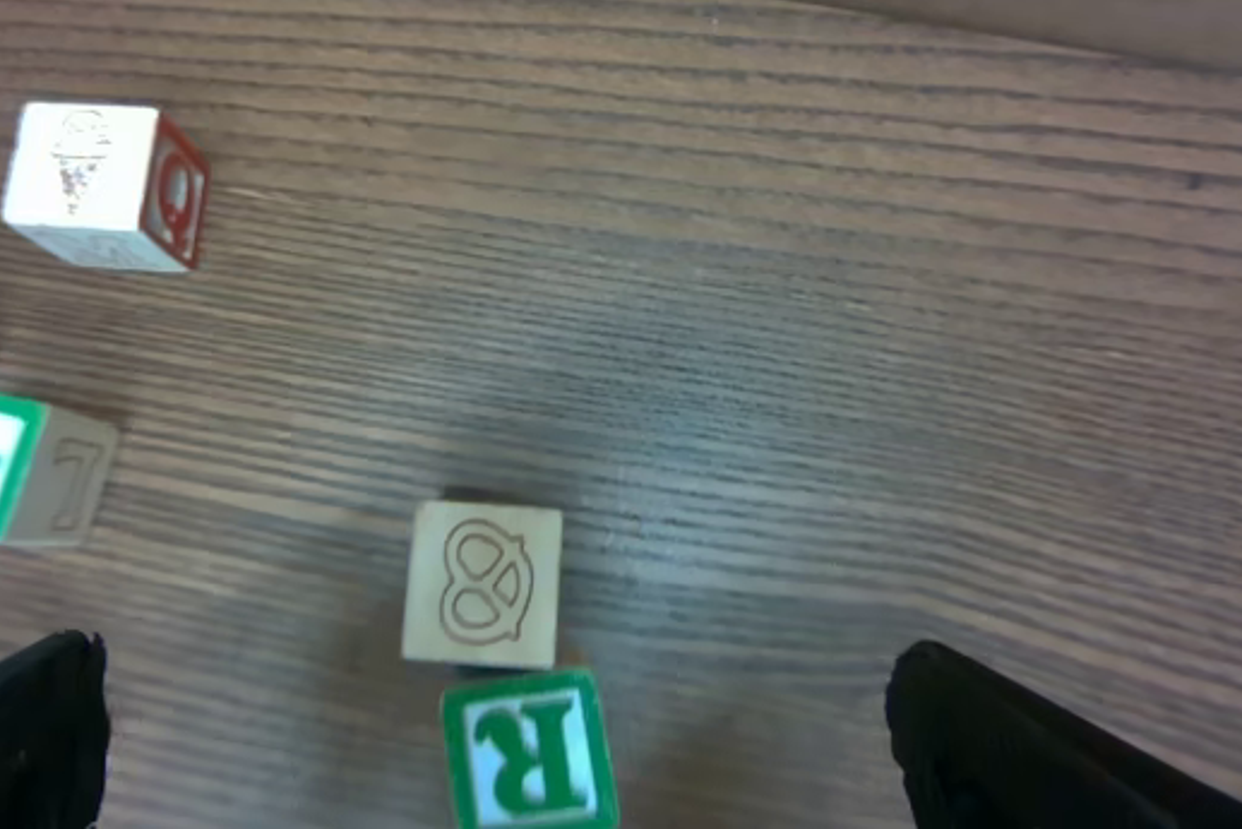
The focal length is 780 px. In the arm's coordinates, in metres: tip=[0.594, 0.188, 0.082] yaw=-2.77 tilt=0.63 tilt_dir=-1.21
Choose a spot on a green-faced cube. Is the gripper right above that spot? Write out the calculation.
Green-faced cube: at (529, 758)
Spot straight below the gripper: (517, 635)
Error right in the picture ≈ 0.002 m
Error up in the picture ≈ -0.021 m
Picture right, in the arm's axes = (cos(yaw), sin(yaw)) = (cos(-2.77), sin(-2.77)) = (-0.932, -0.363)
Picture up, in the arm's axes = (-sin(yaw), cos(yaw)) = (0.363, -0.932)
Move = error right × picture right + error up × picture up = 0.002 × (-0.932, -0.363) + (-0.021) × (0.363, -0.932) = (-0.009, 0.019) m
Goal = tip + move = (0.594, 0.188) + (-0.009, 0.019) = (0.585, 0.207) m
Distance to move = √((-0.009)² + 0.019²) = 0.021 m
Lined up (within 0.02 m)? 0.021 ≥ 0.02, so no
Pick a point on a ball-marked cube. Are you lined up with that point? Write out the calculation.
Ball-marked cube: at (106, 188)
Spot straight below the gripper: (517, 635)
Error right in the picture ≈ -0.090 m
Error up in the picture ≈ 0.092 m
Picture right, in the arm's axes = (cos(yaw), sin(yaw)) = (cos(-2.77), sin(-2.77)) = (-0.932, -0.363)
Picture up, in the arm's axes = (-sin(yaw), cos(yaw)) = (0.363, -0.932)
Move = error right × picture right + error up × picture up = -0.090 × (-0.932, -0.363) + 0.092 × (0.363, -0.932) = (0.117, -0.053) m
Goal = tip + move = (0.594, 0.188) + (0.117, -0.053) = (0.711, 0.135) m
Distance to move = √(0.117² + (-0.053)²) = 0.128 m
Lined up (within 0.02 m)? 0.128 ≥ 0.02, so no
